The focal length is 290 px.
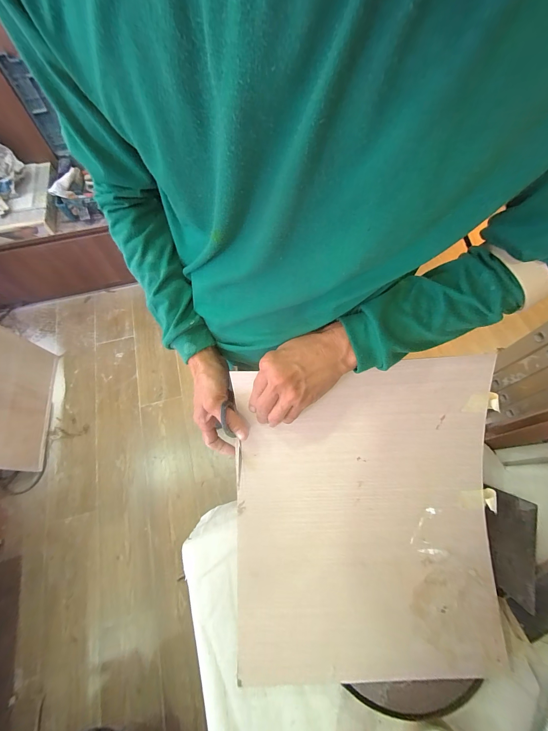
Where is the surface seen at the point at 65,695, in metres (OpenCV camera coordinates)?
(-0.693, 1.096, 0.962)

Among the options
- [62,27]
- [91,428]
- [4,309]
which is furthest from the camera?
[4,309]

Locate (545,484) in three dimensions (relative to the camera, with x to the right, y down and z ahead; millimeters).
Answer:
(421, 185, 450)

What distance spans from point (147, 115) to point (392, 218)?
0.599 ft

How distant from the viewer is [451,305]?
0.983 feet

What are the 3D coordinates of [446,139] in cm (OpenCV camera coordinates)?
(9.1, -12.0, 15.4)

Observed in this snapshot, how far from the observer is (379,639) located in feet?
1.169

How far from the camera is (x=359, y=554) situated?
385 mm

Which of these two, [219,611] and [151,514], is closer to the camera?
[219,611]

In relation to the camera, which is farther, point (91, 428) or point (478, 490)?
point (91, 428)

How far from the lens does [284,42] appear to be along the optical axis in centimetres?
13.7

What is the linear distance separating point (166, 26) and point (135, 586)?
1.457 m

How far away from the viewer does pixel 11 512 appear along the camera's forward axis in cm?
120.7

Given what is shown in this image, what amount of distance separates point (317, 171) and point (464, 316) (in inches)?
8.68

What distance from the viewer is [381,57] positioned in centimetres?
13.2

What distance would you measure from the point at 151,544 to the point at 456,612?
113.7 cm

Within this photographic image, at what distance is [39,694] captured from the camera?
960 mm

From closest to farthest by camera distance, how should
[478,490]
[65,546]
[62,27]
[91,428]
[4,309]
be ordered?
1. [62,27]
2. [478,490]
3. [65,546]
4. [91,428]
5. [4,309]

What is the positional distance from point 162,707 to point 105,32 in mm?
1566

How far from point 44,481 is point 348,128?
1636mm

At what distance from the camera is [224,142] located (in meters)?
0.184

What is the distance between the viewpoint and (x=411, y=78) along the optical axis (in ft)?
0.447

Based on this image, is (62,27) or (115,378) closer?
(62,27)
